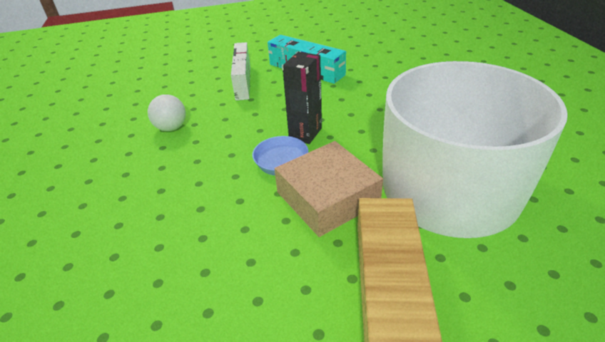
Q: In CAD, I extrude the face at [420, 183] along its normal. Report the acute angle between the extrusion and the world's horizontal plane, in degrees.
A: 2
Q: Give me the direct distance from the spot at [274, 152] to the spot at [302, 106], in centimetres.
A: 5.9
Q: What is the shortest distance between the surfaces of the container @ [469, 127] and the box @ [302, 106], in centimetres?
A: 8.7
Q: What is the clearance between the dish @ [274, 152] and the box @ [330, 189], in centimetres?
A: 1.2
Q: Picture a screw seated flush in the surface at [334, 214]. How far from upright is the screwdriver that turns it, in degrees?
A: 90
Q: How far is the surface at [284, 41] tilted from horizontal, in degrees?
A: 1
